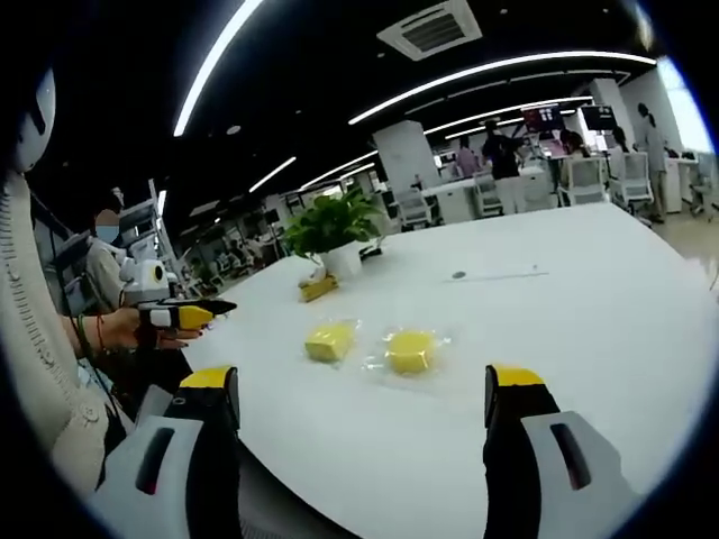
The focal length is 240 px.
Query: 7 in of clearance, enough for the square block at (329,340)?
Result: yes
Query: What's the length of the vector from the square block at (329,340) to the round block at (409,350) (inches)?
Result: around 6.9 in
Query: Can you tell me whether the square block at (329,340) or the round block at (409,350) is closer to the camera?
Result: the round block
